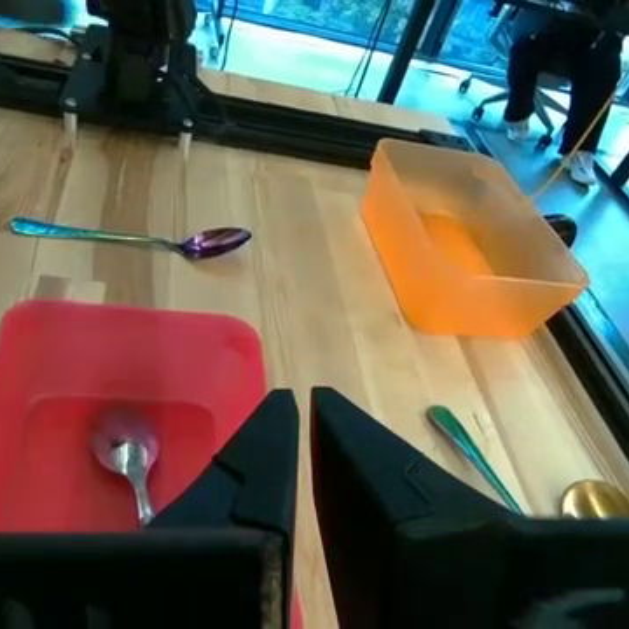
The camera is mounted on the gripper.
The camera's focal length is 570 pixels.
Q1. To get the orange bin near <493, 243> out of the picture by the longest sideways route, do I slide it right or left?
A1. Left.

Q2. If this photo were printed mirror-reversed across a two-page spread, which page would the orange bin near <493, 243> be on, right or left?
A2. Left.

